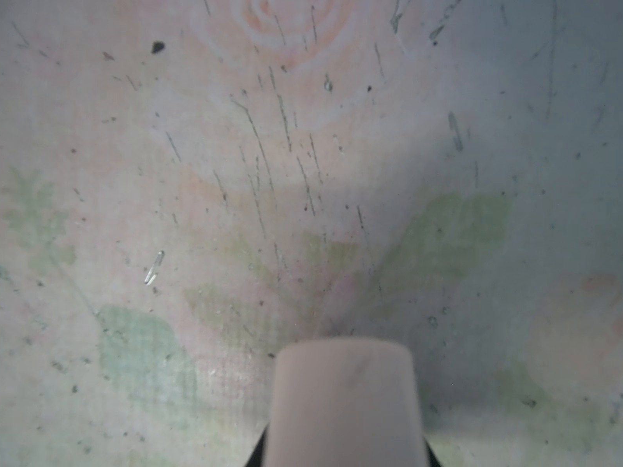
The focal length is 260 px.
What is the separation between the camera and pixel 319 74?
91 millimetres

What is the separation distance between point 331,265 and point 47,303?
0.10m

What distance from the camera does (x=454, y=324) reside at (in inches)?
3.60

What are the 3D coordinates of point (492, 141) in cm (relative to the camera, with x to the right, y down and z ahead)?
(6.3, -3.0, 8.7)

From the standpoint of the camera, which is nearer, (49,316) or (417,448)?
(417,448)

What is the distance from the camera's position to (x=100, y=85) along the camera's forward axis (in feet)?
0.32

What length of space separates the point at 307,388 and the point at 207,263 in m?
0.05

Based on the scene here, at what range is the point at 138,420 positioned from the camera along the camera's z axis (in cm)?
10.4

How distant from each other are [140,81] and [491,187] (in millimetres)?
125

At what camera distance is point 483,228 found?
0.09 meters

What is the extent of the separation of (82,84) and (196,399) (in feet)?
0.36

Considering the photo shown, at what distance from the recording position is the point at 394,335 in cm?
9.4

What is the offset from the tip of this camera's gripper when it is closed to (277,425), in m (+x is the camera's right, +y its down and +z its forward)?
(-0.018, -0.004, -0.019)

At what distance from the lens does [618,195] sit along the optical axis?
0.274 ft

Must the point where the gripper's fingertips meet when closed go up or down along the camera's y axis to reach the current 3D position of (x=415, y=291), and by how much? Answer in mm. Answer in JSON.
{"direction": "up", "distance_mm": 34}

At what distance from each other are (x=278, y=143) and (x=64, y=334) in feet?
0.33

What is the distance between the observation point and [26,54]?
0.325 feet

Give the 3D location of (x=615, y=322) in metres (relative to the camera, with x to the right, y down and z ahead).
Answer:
(0.115, 0.031, 0.086)

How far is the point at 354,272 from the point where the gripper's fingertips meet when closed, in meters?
0.04

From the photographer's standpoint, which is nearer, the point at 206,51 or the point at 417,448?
the point at 417,448

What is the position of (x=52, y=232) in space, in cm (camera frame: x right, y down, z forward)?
(-9.0, 0.0, 10.2)

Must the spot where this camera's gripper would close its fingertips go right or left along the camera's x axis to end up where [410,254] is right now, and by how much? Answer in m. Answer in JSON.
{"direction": "right", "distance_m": 0.027}

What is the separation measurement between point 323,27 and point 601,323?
14.2cm

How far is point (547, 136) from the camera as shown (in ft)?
0.28
